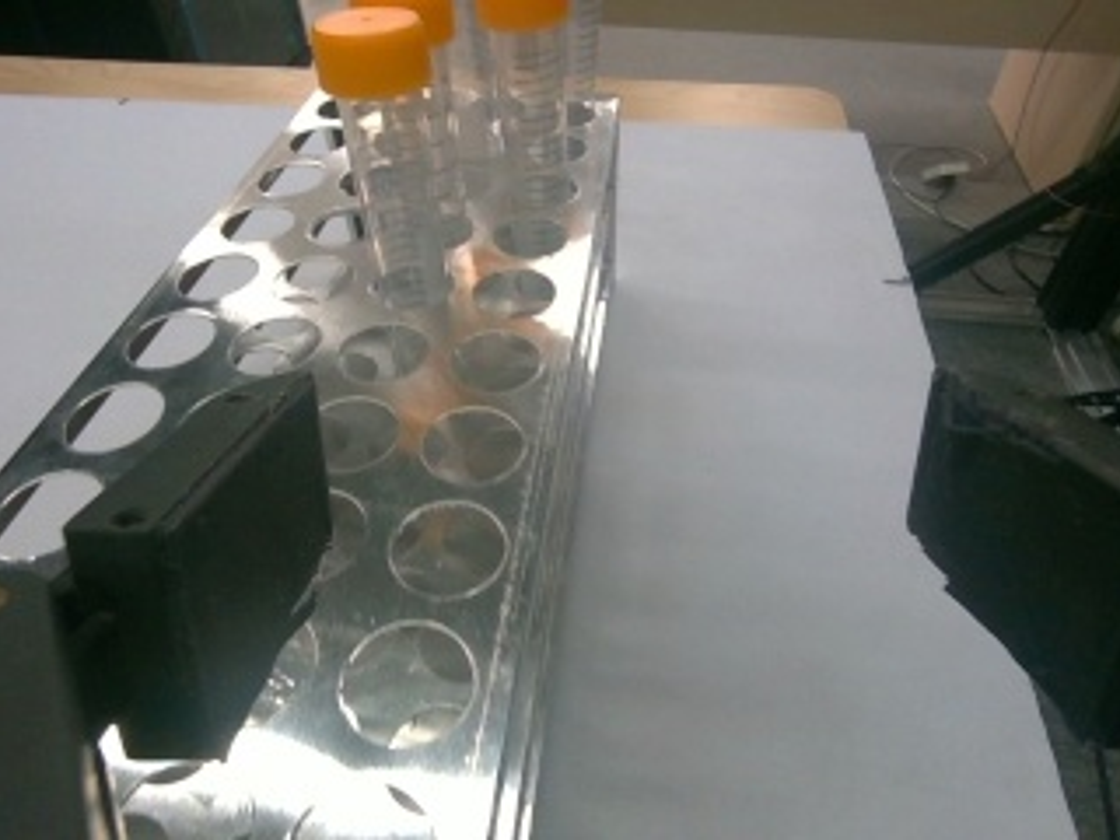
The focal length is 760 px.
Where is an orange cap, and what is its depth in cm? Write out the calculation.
Location: (372, 64)
Endpoints: (313, 52), (428, 52)
Apparent size = 428 − 313 = 115 px
Real size ≈ 2.1 cm
Depth = focal length × real size ÷ apparent size = 760 × 2.1 ÷ 115 = 13.9 cm
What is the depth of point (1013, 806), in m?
0.167
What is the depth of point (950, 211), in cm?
161.4
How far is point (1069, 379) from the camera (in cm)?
127.0
